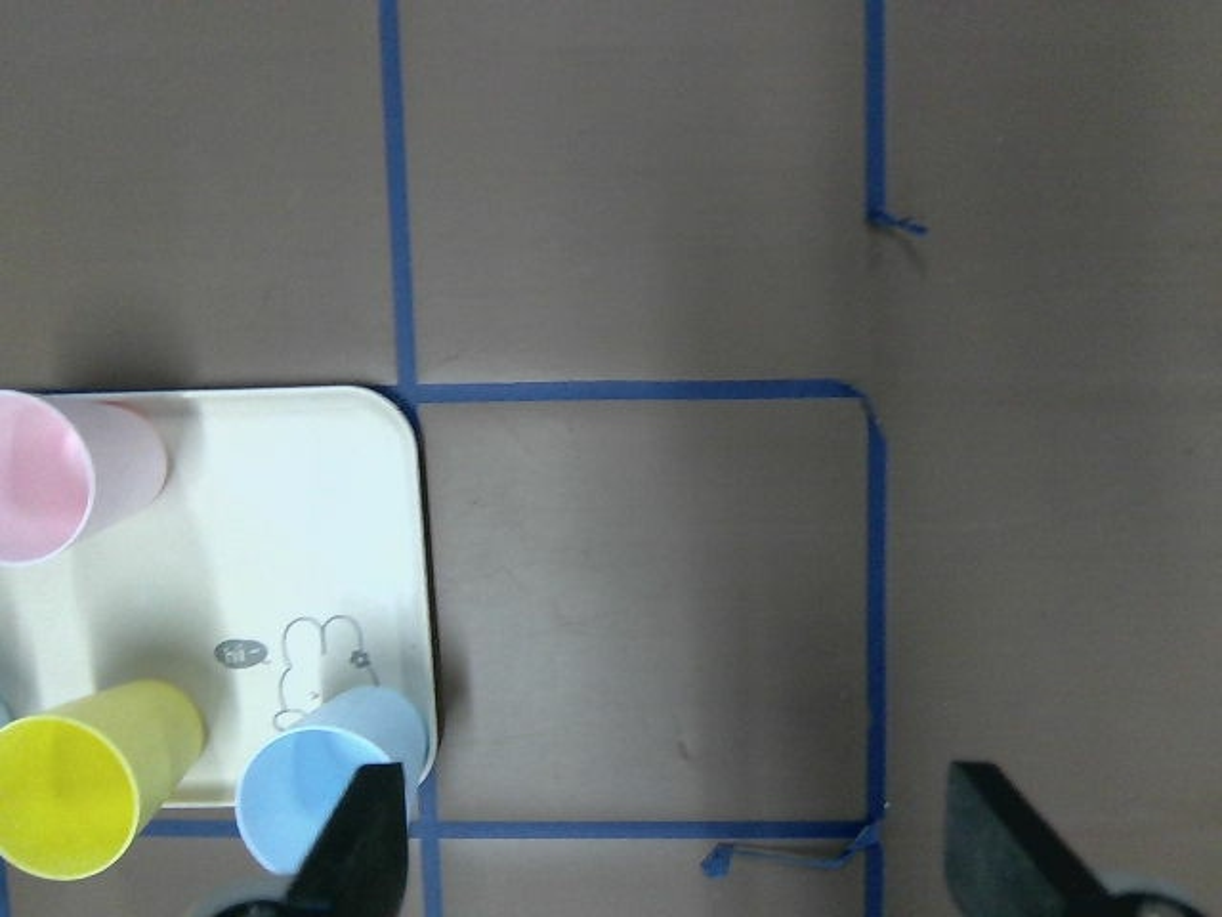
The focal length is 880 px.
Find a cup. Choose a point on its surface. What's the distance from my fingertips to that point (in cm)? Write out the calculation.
Where the fingertips would meet: pixel (684, 779), depth ≈ 16.0 cm
Cup: pixel (90, 765), depth ≈ 41.1 cm
Ahead = object depth − fingertip depth = 41.1 − 16.0 = 25.1 cm
Right of the fingertips ≈ -25.9 cm
Down from the fingertips ≈ 8.6 cm
Distance = √(ahead² + right² + down²) = √(25.1² + (-25.9)² + 8.6²) = 37.1 cm
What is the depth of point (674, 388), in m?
0.439
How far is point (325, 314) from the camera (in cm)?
43.7
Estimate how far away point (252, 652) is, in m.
0.457
